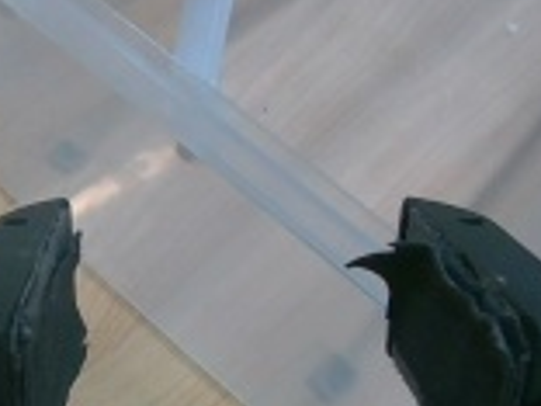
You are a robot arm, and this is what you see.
Comparing pixel column 508, row 209 with pixel column 88, row 150, the object at greater depth is pixel column 508, row 209.
From where the picture was taken, pixel column 8, row 386 is about 3 in away.
Between pixel column 494, row 105 and pixel column 227, row 140, the nearer to the camera turns out to be pixel column 227, row 140.
Between pixel column 521, row 8 and pixel column 8, row 348, the nearer to the camera turns out to be pixel column 8, row 348.
